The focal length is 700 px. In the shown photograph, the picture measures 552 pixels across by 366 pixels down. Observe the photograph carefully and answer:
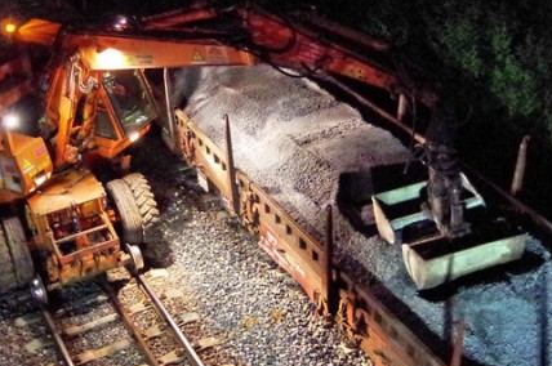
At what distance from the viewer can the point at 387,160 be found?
10872 millimetres

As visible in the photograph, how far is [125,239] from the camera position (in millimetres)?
11062

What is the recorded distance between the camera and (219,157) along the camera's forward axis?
36.5 feet

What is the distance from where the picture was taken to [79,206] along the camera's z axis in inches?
425

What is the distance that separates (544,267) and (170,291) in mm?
5260

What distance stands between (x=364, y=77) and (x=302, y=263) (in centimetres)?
288

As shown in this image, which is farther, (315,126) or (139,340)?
(315,126)

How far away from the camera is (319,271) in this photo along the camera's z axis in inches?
362

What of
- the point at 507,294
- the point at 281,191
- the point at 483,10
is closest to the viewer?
the point at 507,294

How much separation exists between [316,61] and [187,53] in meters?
1.84

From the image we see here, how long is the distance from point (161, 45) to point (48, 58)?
5.74 ft

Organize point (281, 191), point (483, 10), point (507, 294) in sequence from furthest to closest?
1. point (483, 10)
2. point (281, 191)
3. point (507, 294)

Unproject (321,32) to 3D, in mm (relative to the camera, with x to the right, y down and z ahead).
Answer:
(531, -1753, 8181)

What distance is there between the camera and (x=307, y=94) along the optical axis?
12710 millimetres

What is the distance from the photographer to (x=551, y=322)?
8.47m

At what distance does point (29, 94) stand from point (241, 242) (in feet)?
13.2

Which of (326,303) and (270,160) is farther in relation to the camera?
(270,160)

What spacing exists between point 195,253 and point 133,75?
308 centimetres

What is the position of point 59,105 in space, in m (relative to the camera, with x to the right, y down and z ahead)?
(-3.08, -1.11, 9.92)

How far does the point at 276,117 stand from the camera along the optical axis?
12.1 m

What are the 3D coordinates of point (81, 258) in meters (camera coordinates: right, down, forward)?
(-2.87, 1.11, 10.33)

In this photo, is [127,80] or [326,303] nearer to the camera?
[326,303]

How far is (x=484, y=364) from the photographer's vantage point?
8040 millimetres
